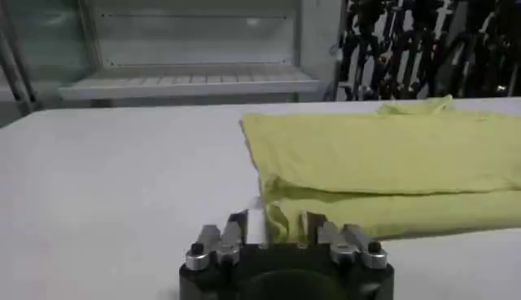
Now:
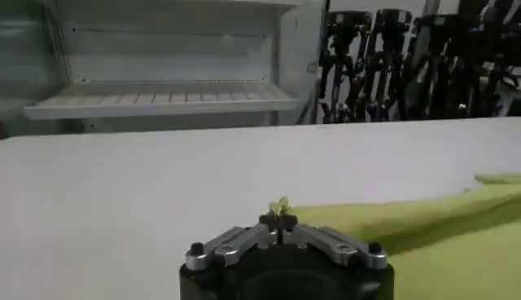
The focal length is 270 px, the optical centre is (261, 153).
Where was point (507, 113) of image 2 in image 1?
out of view
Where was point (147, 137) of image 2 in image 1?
[164, 111]
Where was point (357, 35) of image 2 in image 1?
[384, 12]
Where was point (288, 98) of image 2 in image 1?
[308, 79]
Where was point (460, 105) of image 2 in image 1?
[498, 87]
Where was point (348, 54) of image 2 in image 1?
[373, 33]
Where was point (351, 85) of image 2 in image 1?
[375, 65]
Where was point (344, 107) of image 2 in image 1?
[368, 89]
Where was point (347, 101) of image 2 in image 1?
[371, 83]
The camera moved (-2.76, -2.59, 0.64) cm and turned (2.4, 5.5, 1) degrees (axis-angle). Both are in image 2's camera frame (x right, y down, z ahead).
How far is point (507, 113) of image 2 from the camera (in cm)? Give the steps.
In image 1: out of view, so can't triangulate
Depth ≈ 139.6 cm
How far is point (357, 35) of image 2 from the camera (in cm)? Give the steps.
In image 1: (384, 12)
Lens distortion: small
Corrected for the turn = (384, 12) rotated by (-2.4, -5.5, -1) degrees = (350, 29)
Shift in x = 350 - 357 = -7 px, too small to triangulate
Depth ≈ 107.7 cm
